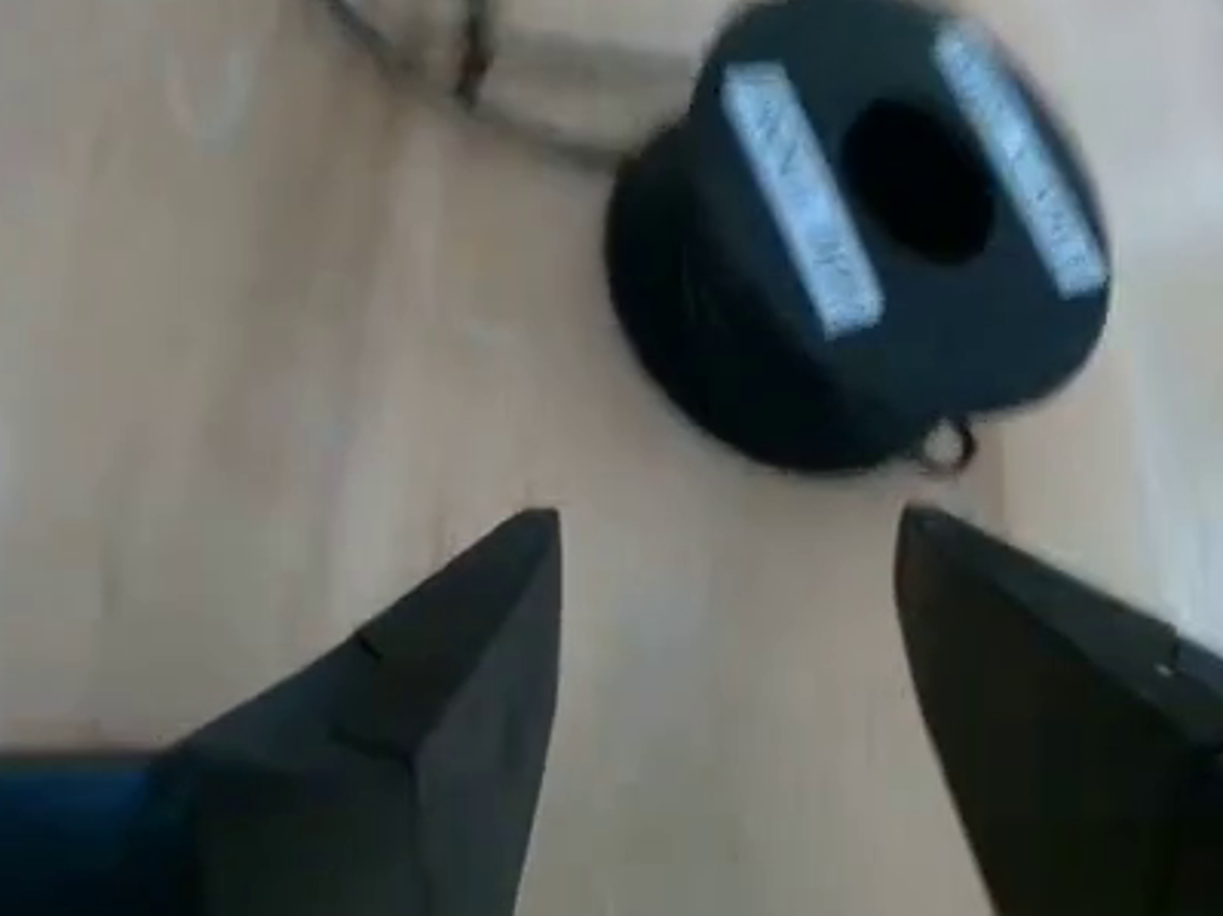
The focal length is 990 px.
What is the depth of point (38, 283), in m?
0.120
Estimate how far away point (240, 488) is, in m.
0.120
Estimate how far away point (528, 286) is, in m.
0.147
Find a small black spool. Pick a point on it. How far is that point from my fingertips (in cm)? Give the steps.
Where the fingertips would meet: at (734, 550), depth ≈ 10.9 cm
Small black spool: at (862, 249), depth ≈ 12.6 cm
Forward = object depth - fingertip depth = 12.6 - 10.9 = 1.7 cm
Right of the fingertips ≈ 1.8 cm
Down from the fingertips ≈ -3.5 cm
Straight-line distance = √(forward² + right² + down²) = √(1.7² + 1.8² + (-3.5)²) = 4.3 cm
